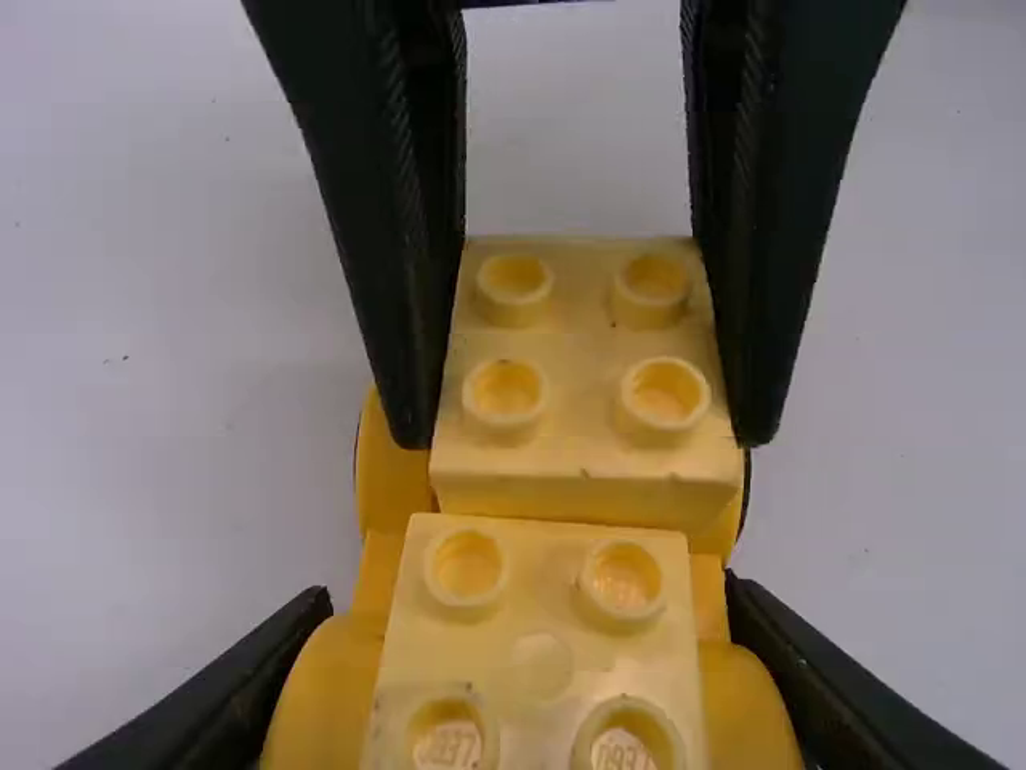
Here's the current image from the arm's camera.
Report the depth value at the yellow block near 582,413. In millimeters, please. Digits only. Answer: 71
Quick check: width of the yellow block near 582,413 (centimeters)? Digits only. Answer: 3.3
